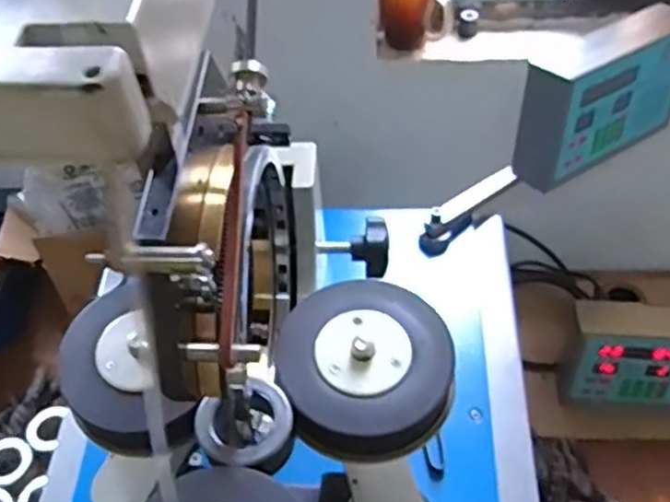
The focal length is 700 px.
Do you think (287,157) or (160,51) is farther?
(287,157)

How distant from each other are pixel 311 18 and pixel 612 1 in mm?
393

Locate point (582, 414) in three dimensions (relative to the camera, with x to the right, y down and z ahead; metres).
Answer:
(0.333, 0.222, 0.973)

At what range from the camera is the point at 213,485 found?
0.473 metres

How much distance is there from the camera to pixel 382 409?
19.62 inches

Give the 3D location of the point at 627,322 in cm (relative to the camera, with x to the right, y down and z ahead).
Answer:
(36.2, 9.0, 90.1)

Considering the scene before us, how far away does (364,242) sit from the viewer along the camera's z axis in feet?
2.366

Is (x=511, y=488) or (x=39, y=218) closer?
(x=511, y=488)

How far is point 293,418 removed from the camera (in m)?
0.497

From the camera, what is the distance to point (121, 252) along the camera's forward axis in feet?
0.993

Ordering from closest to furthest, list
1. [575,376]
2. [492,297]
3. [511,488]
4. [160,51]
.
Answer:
[160,51] → [511,488] → [492,297] → [575,376]

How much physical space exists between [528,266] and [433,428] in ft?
2.093

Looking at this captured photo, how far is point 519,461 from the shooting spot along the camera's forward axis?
0.701 m

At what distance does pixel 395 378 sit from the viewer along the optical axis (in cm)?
51.2

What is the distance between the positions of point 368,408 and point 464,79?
0.593 m

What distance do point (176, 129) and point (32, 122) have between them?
0.237 metres

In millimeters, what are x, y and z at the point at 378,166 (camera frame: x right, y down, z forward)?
(62, -123, 1034)

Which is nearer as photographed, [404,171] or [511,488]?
[511,488]

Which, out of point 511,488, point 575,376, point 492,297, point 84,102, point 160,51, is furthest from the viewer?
point 575,376

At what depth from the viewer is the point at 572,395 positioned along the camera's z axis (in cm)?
96.8

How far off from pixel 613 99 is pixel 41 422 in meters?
0.835

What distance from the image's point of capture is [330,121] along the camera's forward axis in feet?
3.315

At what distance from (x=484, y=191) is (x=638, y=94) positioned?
0.669 feet
